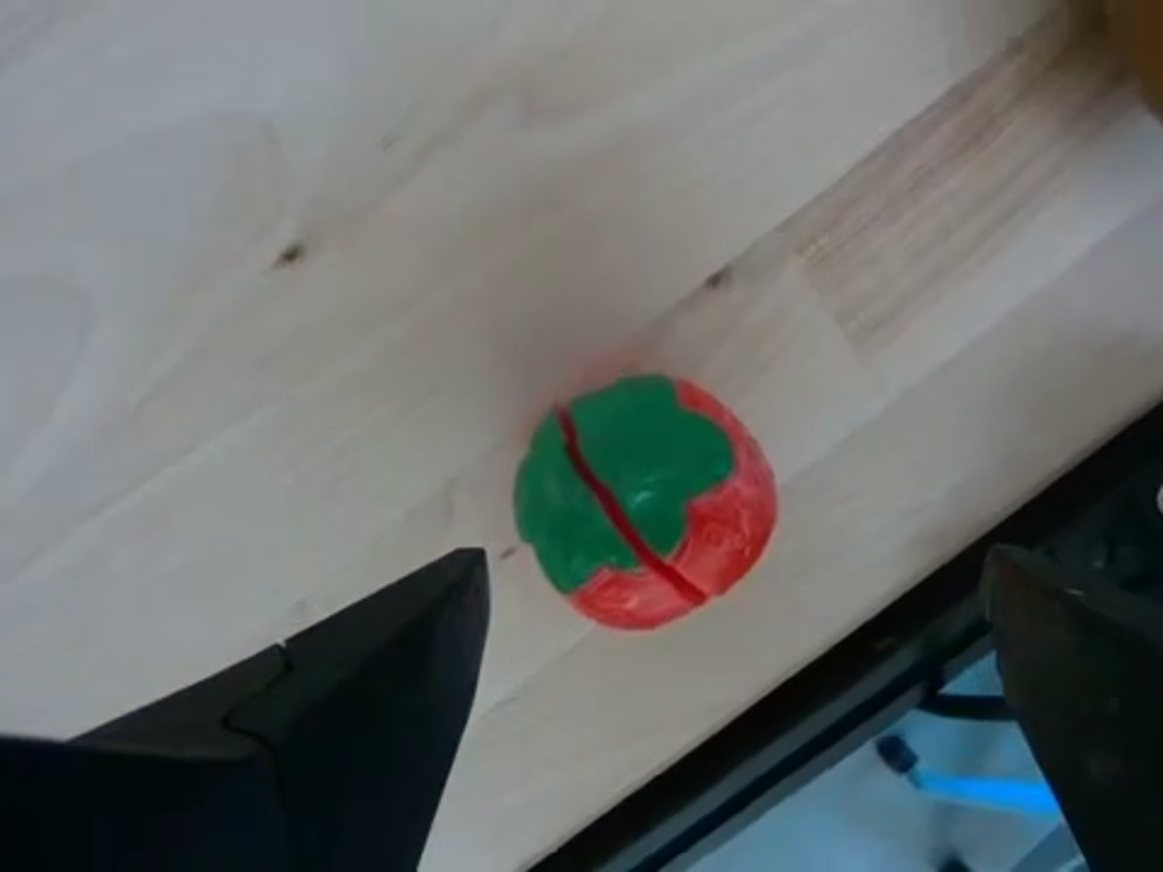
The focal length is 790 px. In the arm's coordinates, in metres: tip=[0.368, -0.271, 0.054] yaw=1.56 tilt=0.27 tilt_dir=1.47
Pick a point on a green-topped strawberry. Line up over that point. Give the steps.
Green-topped strawberry: pixel (645, 505)
Where the gripper would land: (690, 545)
Error right in the picture ~ -0.007 m
Error up in the picture ~ 0.006 m
Picture right, in the arm's axes = (cos(yaw), sin(yaw)) = (cos(1.56), sin(1.56)) = (0.011, 1.000)
Picture up, in the arm's axes = (-sin(yaw), cos(yaw)) = (-1.000, 0.011)
Move = error right * picture right + error up * picture up = -0.007 * (0.011, 1.000) + 0.006 * (-1.000, 0.011) = (-0.006, -0.007) m
Goal = tip + move = (0.368, -0.271) + (-0.006, -0.007) = (0.362, -0.278) m
Distance to move = sqrt((-0.006)**2 + (-0.007)**2) = 0.009 m
Lined up to begin with (within 0.02 m)? 0.009 < 0.02, so yes
